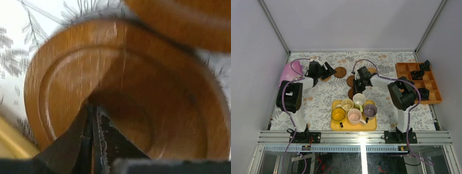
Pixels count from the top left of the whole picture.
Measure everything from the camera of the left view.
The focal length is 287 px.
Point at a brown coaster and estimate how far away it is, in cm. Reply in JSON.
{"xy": [151, 92], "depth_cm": 12.9}
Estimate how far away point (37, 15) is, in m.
0.151
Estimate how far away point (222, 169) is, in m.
0.033
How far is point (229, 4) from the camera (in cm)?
10.0
